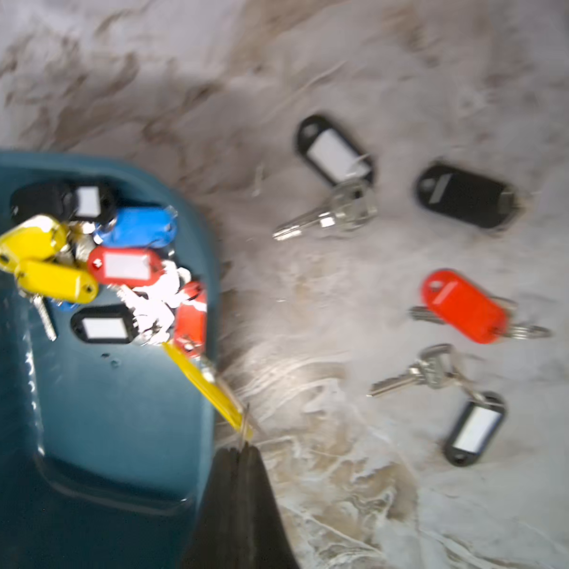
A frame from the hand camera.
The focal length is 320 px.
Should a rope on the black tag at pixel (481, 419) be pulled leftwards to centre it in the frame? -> yes
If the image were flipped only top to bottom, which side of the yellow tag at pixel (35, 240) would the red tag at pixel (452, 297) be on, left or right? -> right
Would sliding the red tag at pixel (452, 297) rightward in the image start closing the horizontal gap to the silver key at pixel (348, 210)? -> no
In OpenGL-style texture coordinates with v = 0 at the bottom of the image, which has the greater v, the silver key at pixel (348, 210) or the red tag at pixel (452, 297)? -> the silver key
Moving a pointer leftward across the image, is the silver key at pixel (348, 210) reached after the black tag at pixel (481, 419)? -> yes
